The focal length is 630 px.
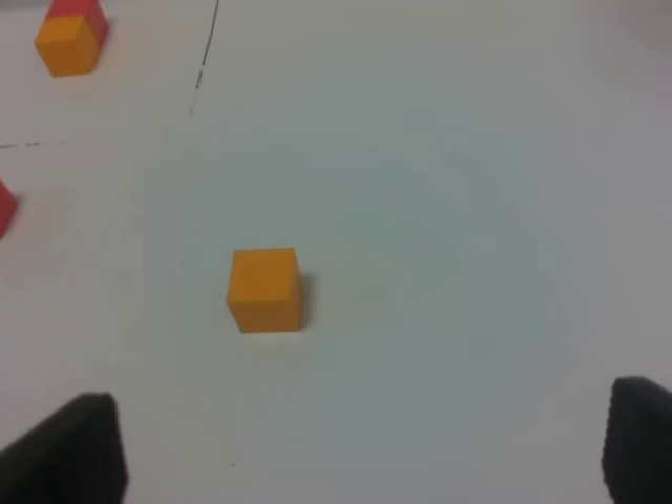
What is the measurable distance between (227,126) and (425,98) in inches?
6.83

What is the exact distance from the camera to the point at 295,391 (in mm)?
387

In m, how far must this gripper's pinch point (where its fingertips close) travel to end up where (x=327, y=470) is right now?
0.251

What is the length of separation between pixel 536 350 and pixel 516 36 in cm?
33.0

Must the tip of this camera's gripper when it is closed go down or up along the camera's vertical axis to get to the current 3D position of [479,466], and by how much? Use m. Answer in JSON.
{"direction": "down", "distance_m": 0.084}

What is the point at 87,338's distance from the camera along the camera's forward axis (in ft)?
1.409

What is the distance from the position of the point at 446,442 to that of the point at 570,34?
1.332 feet

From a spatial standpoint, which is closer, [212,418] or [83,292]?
[212,418]

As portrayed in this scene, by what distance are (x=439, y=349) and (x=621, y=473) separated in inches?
11.07

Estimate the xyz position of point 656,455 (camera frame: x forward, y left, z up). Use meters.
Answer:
(0.101, -0.051, -0.032)

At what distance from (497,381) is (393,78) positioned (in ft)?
1.002

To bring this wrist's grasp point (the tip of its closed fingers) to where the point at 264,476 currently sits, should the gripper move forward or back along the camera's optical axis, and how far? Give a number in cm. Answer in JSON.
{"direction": "forward", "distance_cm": 23.7}

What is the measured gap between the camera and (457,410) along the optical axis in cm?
36.7

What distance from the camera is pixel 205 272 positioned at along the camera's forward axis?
0.454m

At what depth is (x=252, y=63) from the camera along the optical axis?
0.607 metres

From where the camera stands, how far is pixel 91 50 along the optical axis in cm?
63.0

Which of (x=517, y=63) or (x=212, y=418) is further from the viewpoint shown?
(x=517, y=63)

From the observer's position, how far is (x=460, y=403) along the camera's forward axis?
1.213ft

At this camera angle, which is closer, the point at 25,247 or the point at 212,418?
the point at 212,418

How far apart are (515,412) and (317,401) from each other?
114 millimetres

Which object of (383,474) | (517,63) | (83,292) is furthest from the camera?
(517,63)

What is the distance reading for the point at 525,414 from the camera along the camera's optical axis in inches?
14.23

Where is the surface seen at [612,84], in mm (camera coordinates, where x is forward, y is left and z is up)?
(528, -230, 142)

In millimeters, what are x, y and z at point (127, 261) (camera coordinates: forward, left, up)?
(468, 152, -4)

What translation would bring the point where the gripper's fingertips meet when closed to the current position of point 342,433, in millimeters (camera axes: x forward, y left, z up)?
(247, -1, -72)

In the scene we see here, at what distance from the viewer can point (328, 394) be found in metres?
0.383

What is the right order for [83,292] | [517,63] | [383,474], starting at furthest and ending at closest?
[517,63] > [83,292] > [383,474]
